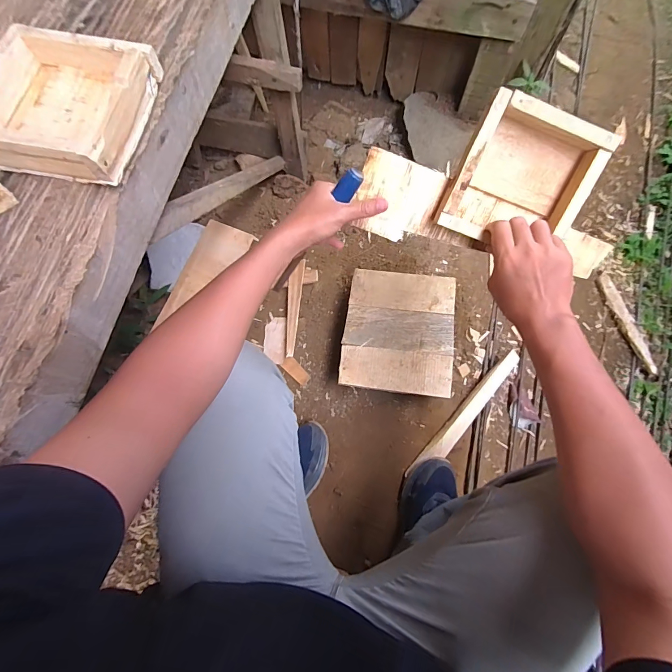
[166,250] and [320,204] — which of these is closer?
[320,204]

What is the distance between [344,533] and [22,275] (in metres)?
0.676

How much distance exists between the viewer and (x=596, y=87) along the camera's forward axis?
1.231 m

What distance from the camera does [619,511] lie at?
0.285 m

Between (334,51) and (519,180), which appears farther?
(334,51)

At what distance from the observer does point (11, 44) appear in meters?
0.363

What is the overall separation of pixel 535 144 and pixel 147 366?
0.503 metres

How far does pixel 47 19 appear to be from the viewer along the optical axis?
43.1cm

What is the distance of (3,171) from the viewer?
1.203 feet

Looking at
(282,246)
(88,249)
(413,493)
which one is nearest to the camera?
(88,249)

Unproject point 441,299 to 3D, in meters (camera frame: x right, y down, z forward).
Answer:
(0.231, -0.080, 0.785)

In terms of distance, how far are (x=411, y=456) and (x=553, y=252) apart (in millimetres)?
536

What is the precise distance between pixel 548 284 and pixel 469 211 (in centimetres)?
14.3

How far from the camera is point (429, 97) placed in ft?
3.749

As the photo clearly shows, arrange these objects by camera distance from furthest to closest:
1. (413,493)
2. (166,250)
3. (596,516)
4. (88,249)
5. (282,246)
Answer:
(166,250) → (413,493) → (282,246) → (88,249) → (596,516)

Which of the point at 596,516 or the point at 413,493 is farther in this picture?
the point at 413,493

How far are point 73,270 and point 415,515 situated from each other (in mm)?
680

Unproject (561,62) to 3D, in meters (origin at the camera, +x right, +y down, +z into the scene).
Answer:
(0.781, -0.947, 1.245)

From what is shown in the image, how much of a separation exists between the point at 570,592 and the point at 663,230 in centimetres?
118.7

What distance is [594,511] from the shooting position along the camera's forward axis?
0.299 metres

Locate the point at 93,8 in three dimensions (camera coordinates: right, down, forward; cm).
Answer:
(-30.0, -40.5, 44.4)

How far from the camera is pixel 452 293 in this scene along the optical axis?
78.2 cm

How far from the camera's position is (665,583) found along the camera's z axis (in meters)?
0.249
